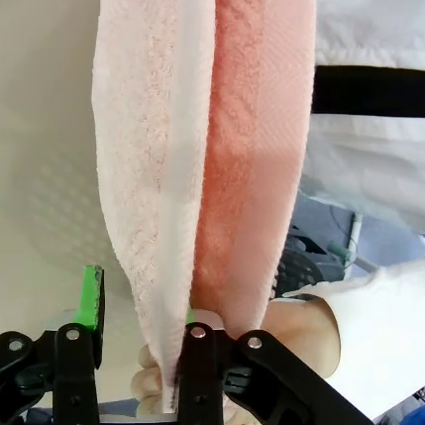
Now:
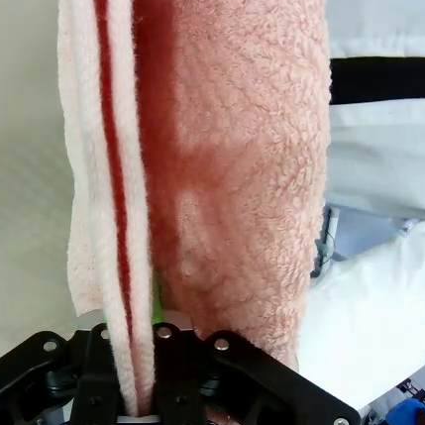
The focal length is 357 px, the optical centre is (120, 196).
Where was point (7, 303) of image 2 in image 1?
[42, 306]
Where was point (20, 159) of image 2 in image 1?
[62, 154]
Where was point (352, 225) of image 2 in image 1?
[375, 231]
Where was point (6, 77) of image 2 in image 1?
[49, 69]
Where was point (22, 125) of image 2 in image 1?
[65, 119]
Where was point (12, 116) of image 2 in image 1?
[55, 109]
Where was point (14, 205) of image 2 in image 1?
[54, 203]
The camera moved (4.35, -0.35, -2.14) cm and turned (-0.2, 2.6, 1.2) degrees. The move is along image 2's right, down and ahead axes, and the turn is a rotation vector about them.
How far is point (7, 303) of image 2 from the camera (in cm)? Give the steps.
Same point in image 1: (42, 306)
Lens distortion: too large to triangulate
Depth by eye ≈ 57.1 cm
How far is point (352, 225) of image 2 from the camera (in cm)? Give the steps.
Same point in image 1: (375, 231)
Lens distortion: too large to triangulate
Depth by eye ≈ 182.8 cm
